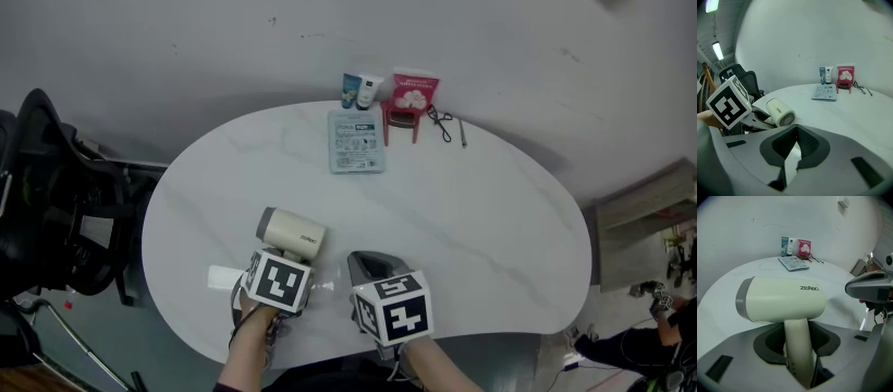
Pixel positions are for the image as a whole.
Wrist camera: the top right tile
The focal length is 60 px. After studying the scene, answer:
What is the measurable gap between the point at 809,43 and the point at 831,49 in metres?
0.138

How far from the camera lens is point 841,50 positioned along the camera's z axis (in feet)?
0.646

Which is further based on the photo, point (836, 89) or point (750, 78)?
point (750, 78)

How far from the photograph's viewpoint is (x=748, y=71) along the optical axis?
1.767 ft

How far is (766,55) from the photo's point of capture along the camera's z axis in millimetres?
542

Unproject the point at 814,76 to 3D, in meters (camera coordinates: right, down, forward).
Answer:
(0.137, -0.151, 0.384)

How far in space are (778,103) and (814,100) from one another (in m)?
0.161

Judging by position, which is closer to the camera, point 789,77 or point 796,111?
point 796,111

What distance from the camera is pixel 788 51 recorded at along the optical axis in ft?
1.245

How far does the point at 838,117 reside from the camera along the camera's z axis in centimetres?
16.2

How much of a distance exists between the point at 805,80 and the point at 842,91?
0.277 meters

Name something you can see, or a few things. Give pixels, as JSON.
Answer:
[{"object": "long ceiling tube light", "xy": [718, 50]}]

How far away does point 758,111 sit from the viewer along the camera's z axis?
17.0cm

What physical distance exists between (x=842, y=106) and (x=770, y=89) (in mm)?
936

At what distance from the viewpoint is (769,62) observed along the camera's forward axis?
0.569 m

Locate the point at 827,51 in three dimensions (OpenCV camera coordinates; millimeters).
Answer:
(182, -266, 245)

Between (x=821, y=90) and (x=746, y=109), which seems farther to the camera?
(x=821, y=90)

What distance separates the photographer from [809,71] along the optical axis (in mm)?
382
